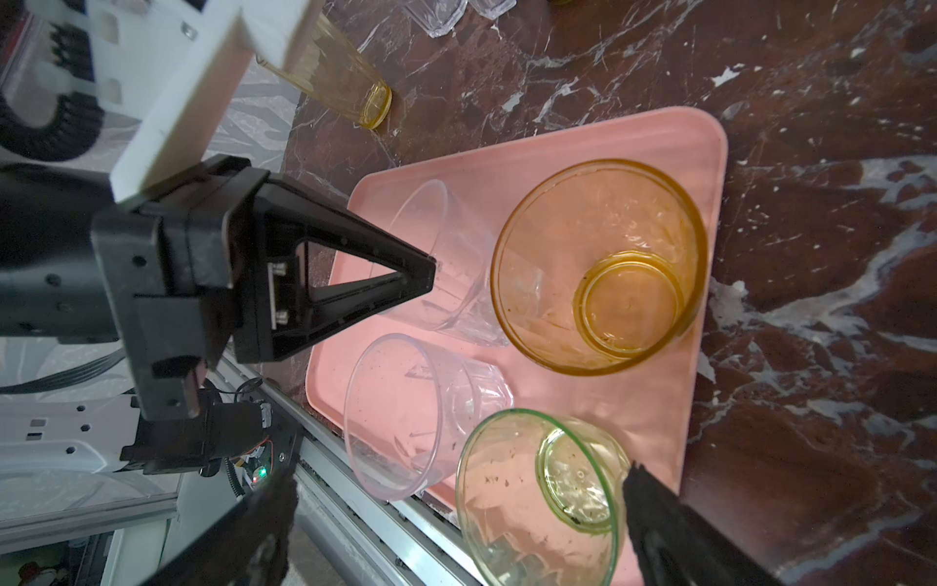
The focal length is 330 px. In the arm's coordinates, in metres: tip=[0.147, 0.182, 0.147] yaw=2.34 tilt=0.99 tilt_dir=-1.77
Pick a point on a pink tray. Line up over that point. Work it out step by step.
Pink tray: pixel (636, 404)
Spot straight below the gripper: (605, 440)
Gap right in the image ≈ 0.020 m
Gap up in the image ≈ 0.019 m
Image right, in the arm's axes = (cos(yaw), sin(yaw)) = (cos(2.34), sin(2.34)) = (-0.696, 0.718)
Image up, in the arm's axes = (-sin(yaw), cos(yaw)) = (-0.718, -0.696)
Move = gap right × image right + gap up × image up = 0.020 × (-0.696, 0.718) + 0.019 × (-0.718, -0.696) = (-0.028, 0.001) m
New position = tip + move = (0.147, 0.182) + (-0.028, 0.001) = (0.119, 0.183) m
Length of the move = √((-0.028)² + 0.001²) = 0.028 m
Lined up before moving (within 0.02 m)? 0.028 ≥ 0.02, so no
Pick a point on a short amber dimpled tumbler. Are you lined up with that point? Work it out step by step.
Short amber dimpled tumbler: pixel (603, 308)
Spot straight below the gripper: (605, 440)
Gap right in the image ≈ 0.010 m
Gap up in the image ≈ 0.074 m
Image right, in the arm's axes = (cos(yaw), sin(yaw)) = (cos(2.34), sin(2.34)) = (-0.696, 0.718)
Image up, in the arm's axes = (-sin(yaw), cos(yaw)) = (-0.718, -0.696)
Move = gap right × image right + gap up × image up = 0.010 × (-0.696, 0.718) + 0.074 × (-0.718, -0.696) = (-0.060, -0.044) m
New position = tip + move = (0.147, 0.182) + (-0.060, -0.044) = (0.087, 0.138) m
Length of the move = √((-0.060)² + (-0.044)²) = 0.074 m
Lined up (within 0.02 m)? 0.074 ≥ 0.02, so no
